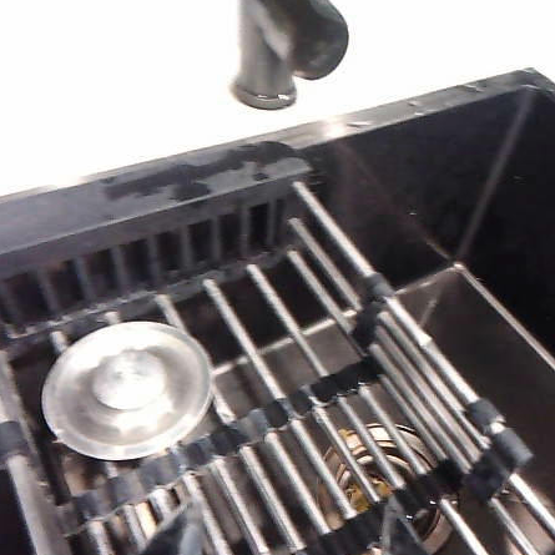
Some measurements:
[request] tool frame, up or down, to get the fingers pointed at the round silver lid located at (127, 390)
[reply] down
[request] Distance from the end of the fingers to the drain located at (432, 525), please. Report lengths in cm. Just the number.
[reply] 37.9
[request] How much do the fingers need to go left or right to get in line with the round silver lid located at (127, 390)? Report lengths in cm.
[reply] 10.8 to the left
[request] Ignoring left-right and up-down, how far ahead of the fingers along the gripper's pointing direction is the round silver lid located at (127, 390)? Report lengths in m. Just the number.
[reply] 0.172
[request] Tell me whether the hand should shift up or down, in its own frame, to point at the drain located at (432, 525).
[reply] down
